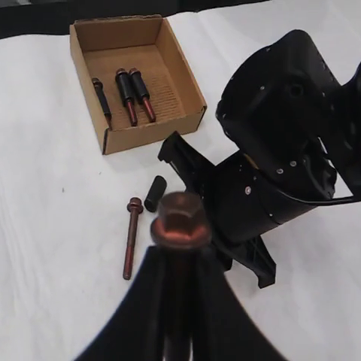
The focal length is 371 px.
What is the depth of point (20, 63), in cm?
45.0
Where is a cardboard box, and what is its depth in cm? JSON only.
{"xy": [152, 133], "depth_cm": 40.8}
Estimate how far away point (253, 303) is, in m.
0.353
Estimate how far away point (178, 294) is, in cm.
10.2
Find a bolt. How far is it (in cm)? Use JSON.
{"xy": [178, 219], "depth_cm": 10.0}
